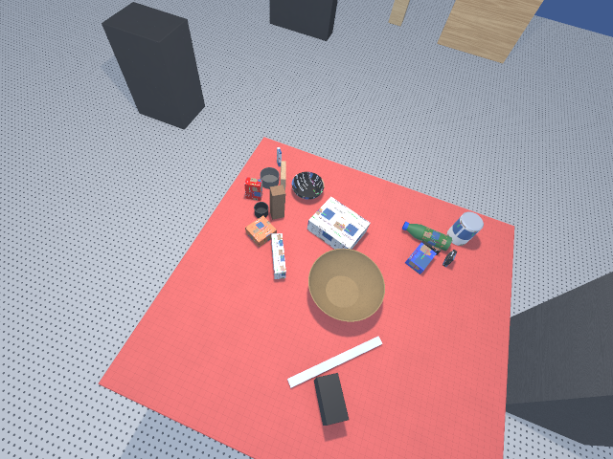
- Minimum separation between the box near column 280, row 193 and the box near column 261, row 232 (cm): 3
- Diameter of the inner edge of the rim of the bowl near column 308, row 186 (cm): 11
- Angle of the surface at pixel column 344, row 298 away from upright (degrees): 90
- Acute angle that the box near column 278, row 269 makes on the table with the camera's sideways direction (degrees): 83
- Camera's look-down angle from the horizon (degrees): 59
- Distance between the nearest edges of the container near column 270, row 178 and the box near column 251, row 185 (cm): 3
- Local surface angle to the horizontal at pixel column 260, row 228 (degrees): 0
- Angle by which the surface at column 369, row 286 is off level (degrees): 45
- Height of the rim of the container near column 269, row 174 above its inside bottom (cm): 4
